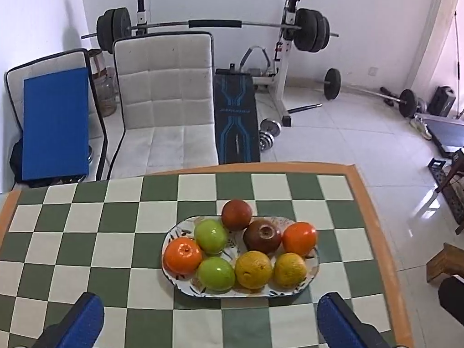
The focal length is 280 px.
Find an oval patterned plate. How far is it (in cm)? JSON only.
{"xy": [235, 248], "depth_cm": 49.1}
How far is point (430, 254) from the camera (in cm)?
124.7
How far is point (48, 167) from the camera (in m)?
0.93
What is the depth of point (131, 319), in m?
0.42
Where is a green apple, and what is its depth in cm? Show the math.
Position in the image: (210, 235)
Opposite edges: (200, 221), (222, 250)
Span in the image = sqrt((222 - 200)**2 + (250 - 221)**2) = 36 px
True span ~ 5.8 cm
Distance from the camera = focal length * true span / span in the image = 280 * 5.8 / 36 = 45.1 cm
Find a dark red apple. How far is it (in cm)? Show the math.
Position in the image: (261, 235)
Opposite edges: (245, 232), (281, 239)
Span in the image = sqrt((281 - 245)**2 + (239 - 232)**2) = 37 px
True span ~ 6.1 cm
Distance from the camera = focal length * true span / span in the image = 280 * 6.1 / 37 = 46.2 cm
